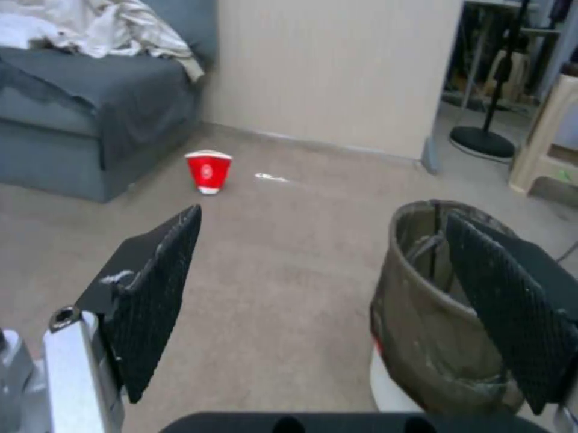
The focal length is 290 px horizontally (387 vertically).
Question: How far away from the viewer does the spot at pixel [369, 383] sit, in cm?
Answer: 56.4 centimetres

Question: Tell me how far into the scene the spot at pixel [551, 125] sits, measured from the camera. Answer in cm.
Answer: 127.1 centimetres

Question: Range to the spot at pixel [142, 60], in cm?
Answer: 103.1 centimetres

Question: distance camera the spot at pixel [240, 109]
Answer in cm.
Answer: 147.4 centimetres

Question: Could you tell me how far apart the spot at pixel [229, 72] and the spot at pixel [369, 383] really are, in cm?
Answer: 122.7 centimetres

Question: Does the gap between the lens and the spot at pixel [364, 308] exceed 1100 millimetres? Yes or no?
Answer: no

